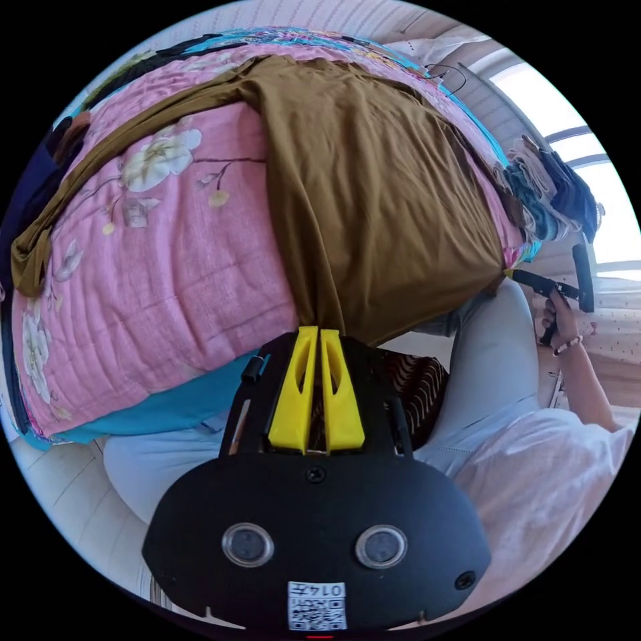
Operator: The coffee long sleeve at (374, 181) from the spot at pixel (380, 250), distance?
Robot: about 9.0 centimetres
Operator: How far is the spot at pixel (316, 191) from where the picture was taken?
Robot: about 15.5 centimetres
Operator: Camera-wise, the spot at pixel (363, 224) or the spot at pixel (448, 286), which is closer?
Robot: the spot at pixel (363, 224)
